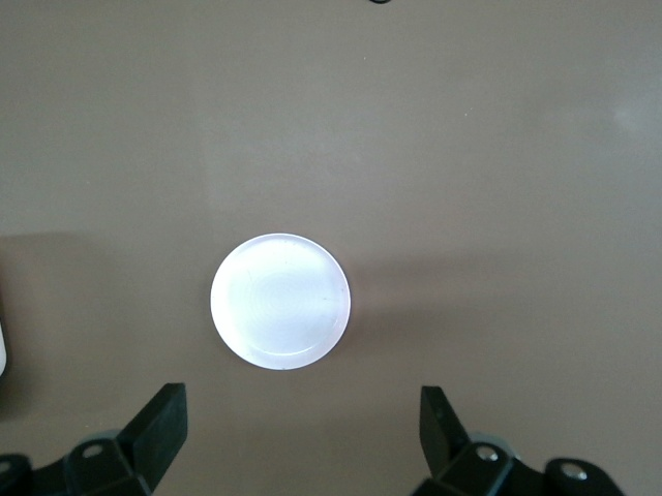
The plate near (281, 299) lies ahead of the gripper tips, along the gripper axis, by 379 millimetres.
Laterally, the plate near (281, 299) lies away from the gripper tips by 56 millimetres left.
